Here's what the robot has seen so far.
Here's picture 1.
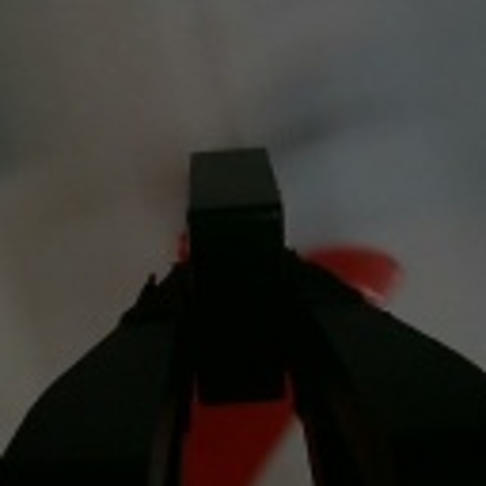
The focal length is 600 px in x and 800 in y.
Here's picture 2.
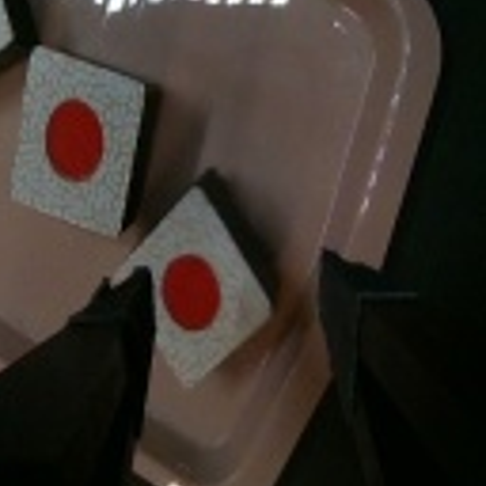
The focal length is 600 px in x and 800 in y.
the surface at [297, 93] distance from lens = 0.19 m.
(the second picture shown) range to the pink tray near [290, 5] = 0.19 m.
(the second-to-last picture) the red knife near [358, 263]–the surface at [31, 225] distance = 0.10 m.
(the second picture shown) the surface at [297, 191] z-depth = 0.20 m.
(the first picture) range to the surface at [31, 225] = 0.18 m.
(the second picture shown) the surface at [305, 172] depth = 0.20 m.
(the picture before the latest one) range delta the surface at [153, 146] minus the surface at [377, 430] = 0.09 m.
